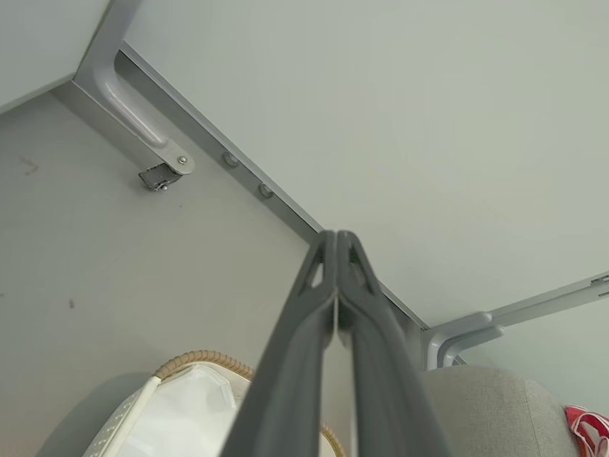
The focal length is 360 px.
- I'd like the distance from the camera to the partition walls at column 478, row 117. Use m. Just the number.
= 0.551
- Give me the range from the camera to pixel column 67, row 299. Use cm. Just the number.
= 46.3
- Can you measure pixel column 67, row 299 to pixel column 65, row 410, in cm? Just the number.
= 13.3
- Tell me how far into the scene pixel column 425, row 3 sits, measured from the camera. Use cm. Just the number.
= 46.7
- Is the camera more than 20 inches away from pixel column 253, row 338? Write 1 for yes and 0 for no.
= 1
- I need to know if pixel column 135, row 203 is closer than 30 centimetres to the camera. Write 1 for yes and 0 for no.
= 0
